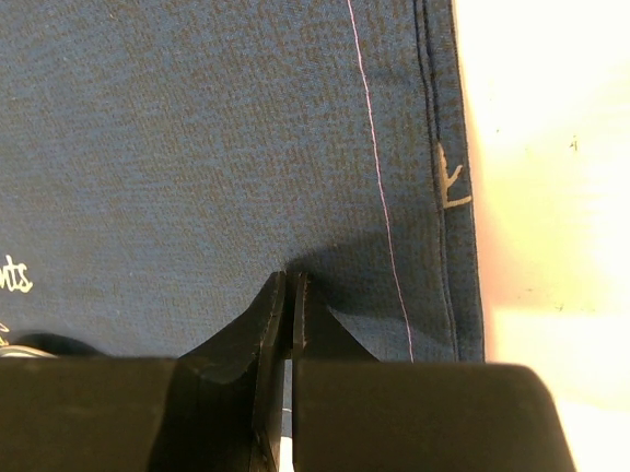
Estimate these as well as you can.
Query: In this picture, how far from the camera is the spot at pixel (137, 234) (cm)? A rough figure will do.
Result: Roughly 17 centimeters.
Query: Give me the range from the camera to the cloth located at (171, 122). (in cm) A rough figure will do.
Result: The camera is 14 centimeters from the cloth located at (171, 122).
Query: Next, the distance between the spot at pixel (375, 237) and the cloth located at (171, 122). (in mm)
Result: Estimated: 74 millimeters.
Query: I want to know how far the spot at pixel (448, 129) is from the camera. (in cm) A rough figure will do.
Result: I'd say 10 centimeters.
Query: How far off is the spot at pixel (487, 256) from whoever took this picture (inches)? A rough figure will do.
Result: The spot at pixel (487, 256) sits about 5 inches away.
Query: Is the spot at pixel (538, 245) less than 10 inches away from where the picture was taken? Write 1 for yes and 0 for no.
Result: 1
